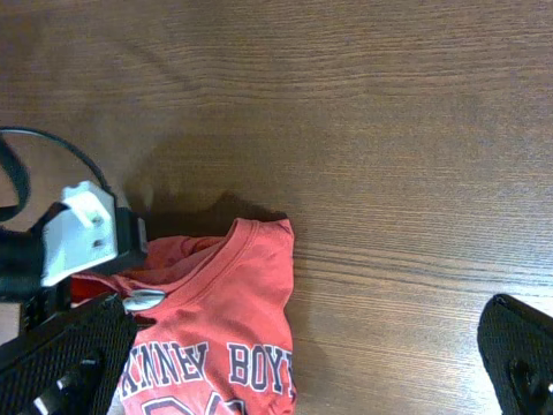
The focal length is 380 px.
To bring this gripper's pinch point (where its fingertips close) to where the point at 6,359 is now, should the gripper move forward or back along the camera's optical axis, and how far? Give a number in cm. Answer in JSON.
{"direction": "back", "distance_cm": 2.7}

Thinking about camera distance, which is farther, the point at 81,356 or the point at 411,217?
the point at 411,217

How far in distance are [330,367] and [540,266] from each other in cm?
21.6

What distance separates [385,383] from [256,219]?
0.671 ft

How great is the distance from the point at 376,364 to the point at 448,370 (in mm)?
67

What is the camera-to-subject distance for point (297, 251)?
36.3cm

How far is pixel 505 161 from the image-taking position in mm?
287

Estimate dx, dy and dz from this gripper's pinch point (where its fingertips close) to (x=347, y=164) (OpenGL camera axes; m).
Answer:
(0.057, 0.073, -0.236)

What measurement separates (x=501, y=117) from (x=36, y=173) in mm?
493

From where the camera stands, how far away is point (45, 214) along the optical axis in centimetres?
32.4

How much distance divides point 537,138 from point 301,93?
197mm

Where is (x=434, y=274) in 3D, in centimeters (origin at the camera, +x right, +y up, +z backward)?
(14.1, -6.0, -32.3)

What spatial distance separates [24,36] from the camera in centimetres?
42.4

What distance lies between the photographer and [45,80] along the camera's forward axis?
1.398ft

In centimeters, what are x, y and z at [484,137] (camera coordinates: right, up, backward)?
(16.8, 5.6, -28.9)

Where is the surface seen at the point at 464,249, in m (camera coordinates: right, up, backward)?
(0.163, -0.036, -0.311)

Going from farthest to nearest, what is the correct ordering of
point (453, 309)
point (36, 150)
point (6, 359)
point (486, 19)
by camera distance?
point (36, 150) > point (453, 309) > point (486, 19) > point (6, 359)

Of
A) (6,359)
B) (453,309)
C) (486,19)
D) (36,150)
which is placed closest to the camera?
(6,359)

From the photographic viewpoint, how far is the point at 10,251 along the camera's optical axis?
0.28m

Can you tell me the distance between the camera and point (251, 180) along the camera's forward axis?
0.37 metres

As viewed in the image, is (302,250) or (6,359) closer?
(6,359)

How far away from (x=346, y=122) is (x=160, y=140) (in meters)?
0.19

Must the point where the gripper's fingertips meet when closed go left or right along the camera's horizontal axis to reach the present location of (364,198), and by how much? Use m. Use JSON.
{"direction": "right", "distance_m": 0.073}

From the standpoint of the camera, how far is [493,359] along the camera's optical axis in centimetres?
8.6

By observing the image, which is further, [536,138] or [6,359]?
[536,138]

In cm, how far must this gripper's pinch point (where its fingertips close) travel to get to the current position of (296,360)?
31.8

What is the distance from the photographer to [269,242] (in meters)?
0.34
